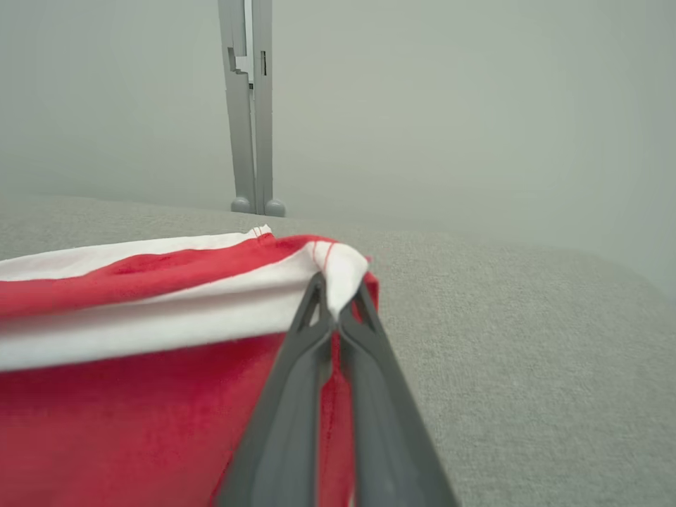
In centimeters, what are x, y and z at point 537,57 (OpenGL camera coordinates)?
(30.0, 29.5, -52.5)

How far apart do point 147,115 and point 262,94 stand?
21.8cm

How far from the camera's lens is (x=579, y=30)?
50.3cm

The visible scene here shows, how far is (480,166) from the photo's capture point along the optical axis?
626mm

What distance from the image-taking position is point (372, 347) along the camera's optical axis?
0.248 ft

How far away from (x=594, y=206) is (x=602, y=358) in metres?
0.51

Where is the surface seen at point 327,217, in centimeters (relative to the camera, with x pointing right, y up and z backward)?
(-2.1, 7.2, -70.4)

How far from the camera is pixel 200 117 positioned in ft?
1.99

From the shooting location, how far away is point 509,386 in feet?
0.76

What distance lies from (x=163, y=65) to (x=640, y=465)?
730mm

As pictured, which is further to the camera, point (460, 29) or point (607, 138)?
point (607, 138)

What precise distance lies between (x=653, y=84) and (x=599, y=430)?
59.0cm

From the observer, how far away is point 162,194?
27.39 inches

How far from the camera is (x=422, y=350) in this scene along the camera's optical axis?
24.8cm

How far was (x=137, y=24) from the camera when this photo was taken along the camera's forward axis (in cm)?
52.7

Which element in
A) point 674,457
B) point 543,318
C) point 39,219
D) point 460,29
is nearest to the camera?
point 674,457

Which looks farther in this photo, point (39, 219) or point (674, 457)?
point (39, 219)

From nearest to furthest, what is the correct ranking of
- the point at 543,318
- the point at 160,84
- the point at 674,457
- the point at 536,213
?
the point at 674,457 → the point at 543,318 → the point at 160,84 → the point at 536,213

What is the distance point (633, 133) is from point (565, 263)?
0.38 meters

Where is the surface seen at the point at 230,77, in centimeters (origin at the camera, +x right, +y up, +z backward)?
(-17.7, 29.2, -56.6)

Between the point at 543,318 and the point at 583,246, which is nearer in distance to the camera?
the point at 543,318

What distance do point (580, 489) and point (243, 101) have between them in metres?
0.63

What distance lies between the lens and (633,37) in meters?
0.50
